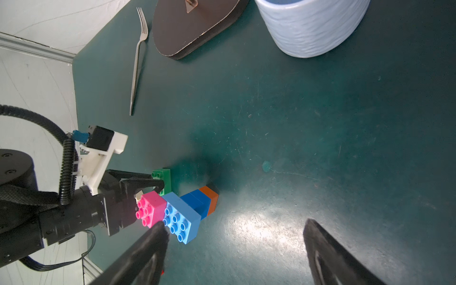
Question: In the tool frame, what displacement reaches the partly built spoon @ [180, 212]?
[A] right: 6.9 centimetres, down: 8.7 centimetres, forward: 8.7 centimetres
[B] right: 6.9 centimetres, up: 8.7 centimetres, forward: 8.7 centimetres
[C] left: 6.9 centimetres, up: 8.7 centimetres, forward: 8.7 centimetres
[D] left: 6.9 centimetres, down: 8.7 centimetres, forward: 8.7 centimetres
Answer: D

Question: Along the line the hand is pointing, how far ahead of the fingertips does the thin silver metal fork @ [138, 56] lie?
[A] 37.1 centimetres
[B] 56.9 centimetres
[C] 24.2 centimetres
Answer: A

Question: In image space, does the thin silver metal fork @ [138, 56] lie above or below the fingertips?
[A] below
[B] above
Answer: B

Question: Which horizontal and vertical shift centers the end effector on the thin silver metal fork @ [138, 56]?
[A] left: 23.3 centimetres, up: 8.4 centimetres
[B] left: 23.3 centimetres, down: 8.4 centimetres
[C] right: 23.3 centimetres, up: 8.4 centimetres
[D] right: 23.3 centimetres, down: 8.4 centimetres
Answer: A

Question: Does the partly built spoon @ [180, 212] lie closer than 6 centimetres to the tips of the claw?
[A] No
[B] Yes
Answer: A

